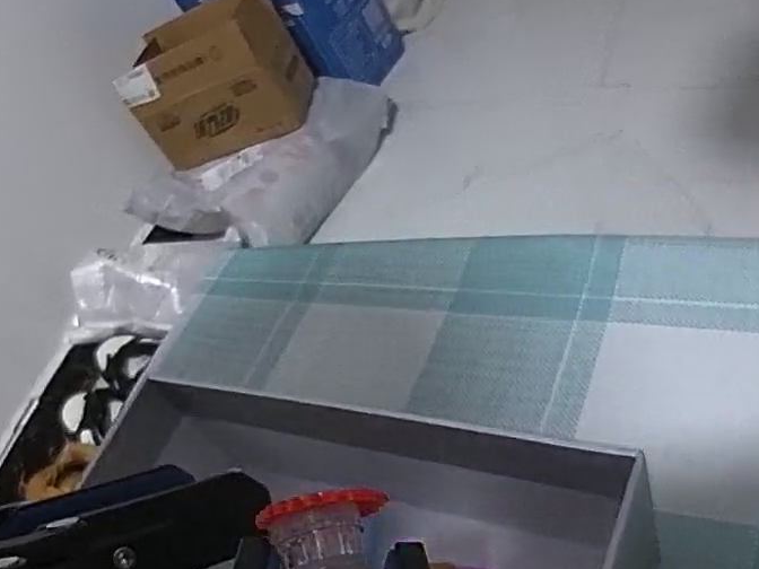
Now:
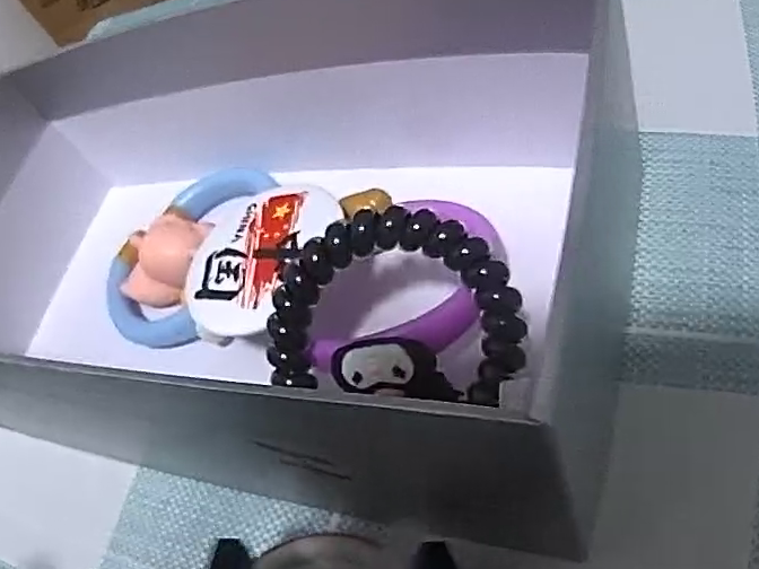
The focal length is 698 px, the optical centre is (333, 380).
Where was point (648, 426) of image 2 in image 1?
out of view
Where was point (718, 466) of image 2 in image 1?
out of view
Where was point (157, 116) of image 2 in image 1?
[278, 439]
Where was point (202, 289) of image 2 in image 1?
out of view
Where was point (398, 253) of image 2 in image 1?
out of view
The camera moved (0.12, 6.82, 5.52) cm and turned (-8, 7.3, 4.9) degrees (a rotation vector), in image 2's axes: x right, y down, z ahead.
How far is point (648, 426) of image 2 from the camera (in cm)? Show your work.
Match in image 1: out of view, so can't triangulate
Depth ≈ 12.6 cm
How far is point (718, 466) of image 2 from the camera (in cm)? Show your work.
Match in image 1: out of view, so can't triangulate
Depth ≈ 11.7 cm
